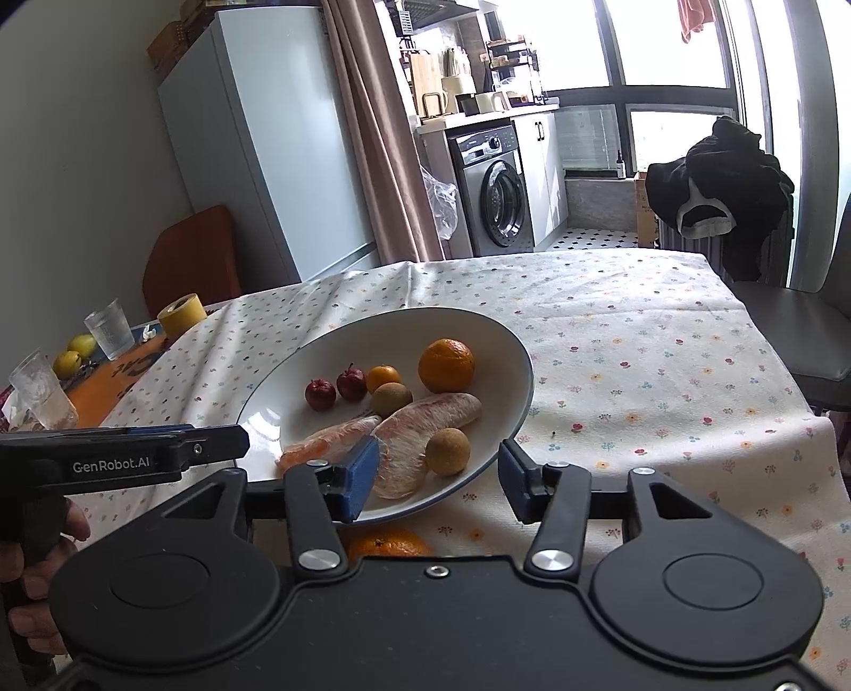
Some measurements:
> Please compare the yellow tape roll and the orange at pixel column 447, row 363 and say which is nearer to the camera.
The orange
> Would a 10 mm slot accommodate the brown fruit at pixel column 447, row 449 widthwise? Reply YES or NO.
NO
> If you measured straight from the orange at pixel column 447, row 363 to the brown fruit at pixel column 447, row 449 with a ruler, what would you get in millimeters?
72 mm
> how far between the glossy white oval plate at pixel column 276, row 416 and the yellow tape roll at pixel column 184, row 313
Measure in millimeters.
380 mm
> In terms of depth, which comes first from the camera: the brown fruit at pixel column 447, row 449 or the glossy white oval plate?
The brown fruit
